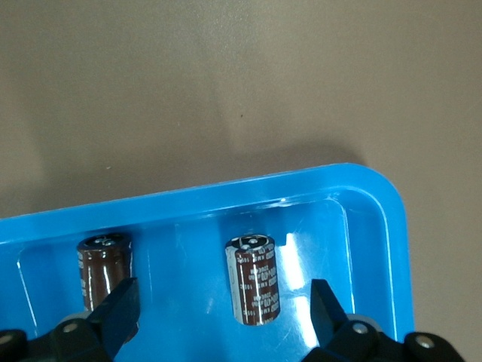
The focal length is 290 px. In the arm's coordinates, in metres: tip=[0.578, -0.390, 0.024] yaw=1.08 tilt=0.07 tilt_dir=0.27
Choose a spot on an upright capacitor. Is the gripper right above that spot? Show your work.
Upright capacitor: pixel (255, 280)
Going straight down, the gripper lands at: (225, 271)
Offset right in the picture: about 0.017 m
Offset up in the picture: about 0.008 m (measured parallel to the ground, though from here the point appears below the landing spot)
Picture right, in the arm's axes = (cos(yaw), sin(yaw)) = (cos(1.08), sin(1.08)) = (0.471, 0.882)
Picture up, in the arm's axes = (-sin(yaw), cos(yaw)) = (-0.882, 0.471)
Move = offset right * picture right + offset up * picture up = 0.017 * (0.471, 0.882) + 0.008 * (-0.882, 0.471) = (0.001, 0.019) m
New position = tip + move = (0.578, -0.390) + (0.001, 0.019) = (0.579, -0.371) m
Length of the move = sqrt(0.001^2 + 0.019^2) = 0.019 m
Lined up (within 0.02 m)? 0.019 < 0.02, so yes
